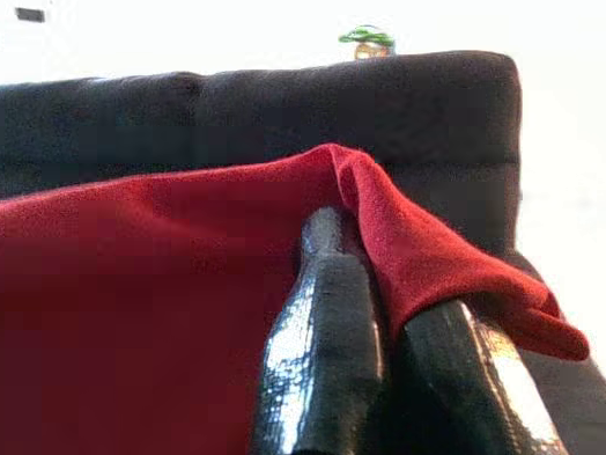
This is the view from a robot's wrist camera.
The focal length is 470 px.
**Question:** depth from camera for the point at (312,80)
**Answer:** 0.890 meters.

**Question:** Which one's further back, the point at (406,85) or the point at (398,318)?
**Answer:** The point at (406,85).

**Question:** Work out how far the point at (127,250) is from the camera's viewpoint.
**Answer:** 0.100 meters.

